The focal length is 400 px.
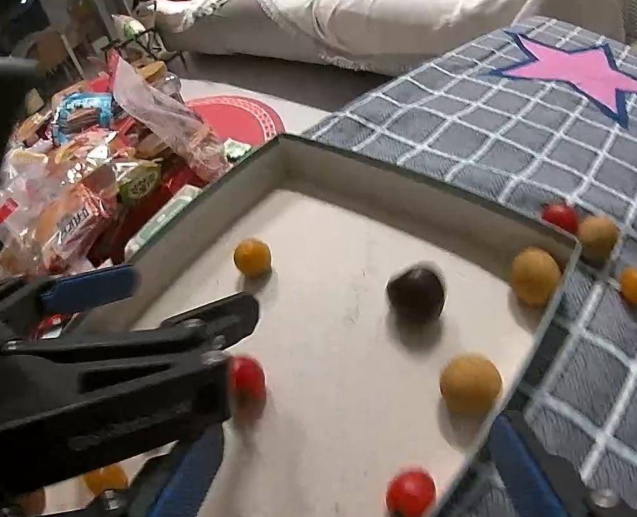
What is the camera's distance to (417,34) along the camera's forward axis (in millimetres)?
993

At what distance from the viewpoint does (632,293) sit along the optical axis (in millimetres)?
162

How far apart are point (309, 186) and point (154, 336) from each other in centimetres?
18.3

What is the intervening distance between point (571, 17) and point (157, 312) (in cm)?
93.7

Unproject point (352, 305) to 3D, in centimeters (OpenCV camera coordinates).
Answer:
(1.7, 2.4, 20.4)

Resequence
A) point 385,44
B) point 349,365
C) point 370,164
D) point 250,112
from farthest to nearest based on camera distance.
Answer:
point 385,44 → point 250,112 → point 370,164 → point 349,365

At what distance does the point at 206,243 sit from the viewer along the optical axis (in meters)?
0.263

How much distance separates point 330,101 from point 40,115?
1021 mm

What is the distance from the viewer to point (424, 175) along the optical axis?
0.700ft

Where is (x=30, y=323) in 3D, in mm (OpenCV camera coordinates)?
(-127, 23, 139)

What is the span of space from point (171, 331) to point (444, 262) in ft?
0.485

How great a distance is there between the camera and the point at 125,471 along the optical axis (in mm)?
169

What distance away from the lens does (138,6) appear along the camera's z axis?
6.888 feet

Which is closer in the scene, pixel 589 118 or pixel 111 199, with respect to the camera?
pixel 589 118

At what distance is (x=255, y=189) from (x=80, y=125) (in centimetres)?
66.5

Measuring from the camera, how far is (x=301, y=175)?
278 millimetres

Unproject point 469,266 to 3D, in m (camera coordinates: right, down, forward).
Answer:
(0.080, 0.003, 0.203)

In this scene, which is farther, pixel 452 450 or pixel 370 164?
pixel 370 164

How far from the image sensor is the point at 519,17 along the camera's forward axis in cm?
71.0

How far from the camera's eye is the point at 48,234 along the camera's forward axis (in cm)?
52.0

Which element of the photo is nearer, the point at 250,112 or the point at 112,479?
the point at 112,479

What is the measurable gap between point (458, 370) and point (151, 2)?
2.762 metres

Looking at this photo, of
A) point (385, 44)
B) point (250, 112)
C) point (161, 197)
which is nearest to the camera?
point (161, 197)
